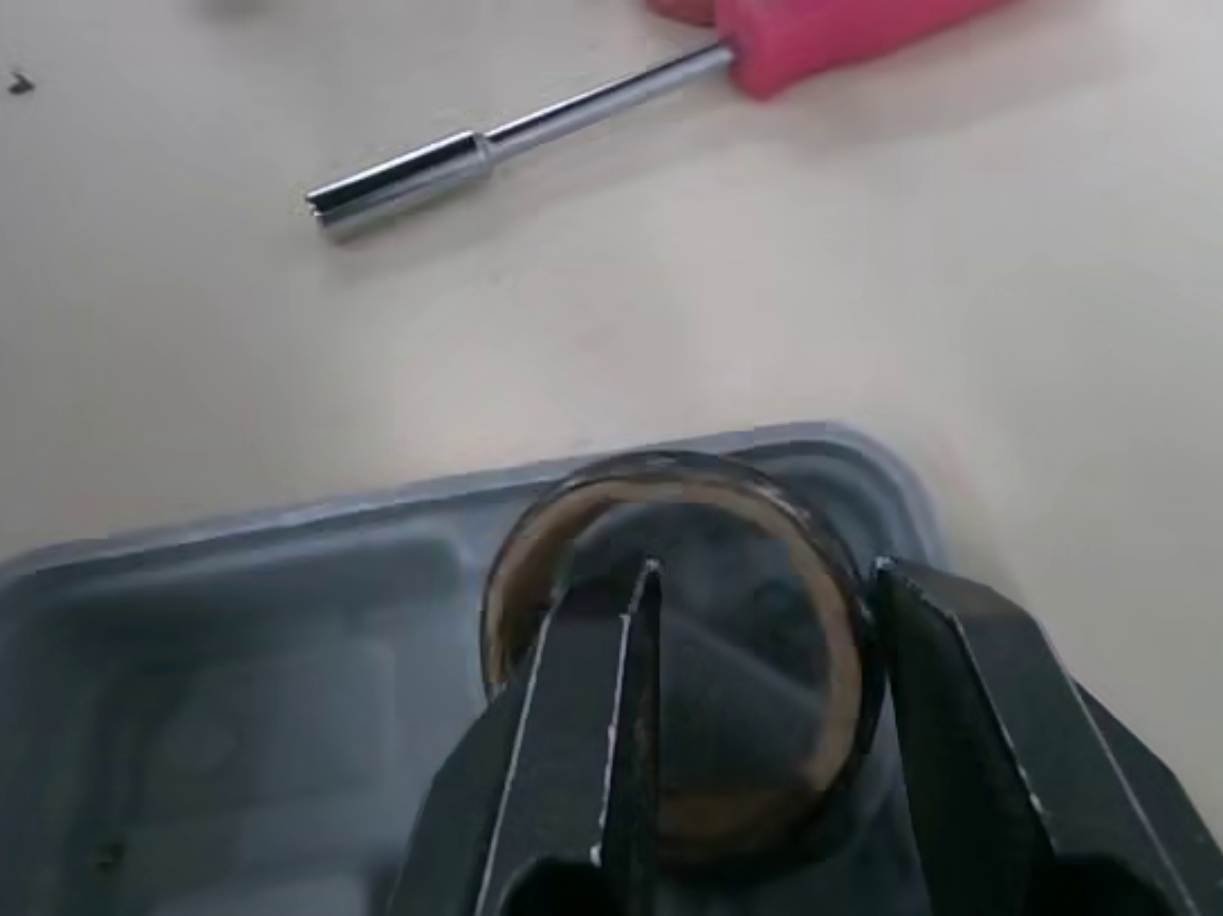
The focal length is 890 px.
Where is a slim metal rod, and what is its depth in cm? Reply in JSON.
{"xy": [454, 162], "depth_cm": 14.7}
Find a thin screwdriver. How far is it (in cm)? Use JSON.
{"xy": [779, 43], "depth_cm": 15.4}
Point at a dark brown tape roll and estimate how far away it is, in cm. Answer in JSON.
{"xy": [705, 825], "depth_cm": 8.7}
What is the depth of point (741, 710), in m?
0.092
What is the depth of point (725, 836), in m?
0.087
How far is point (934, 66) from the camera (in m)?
0.162
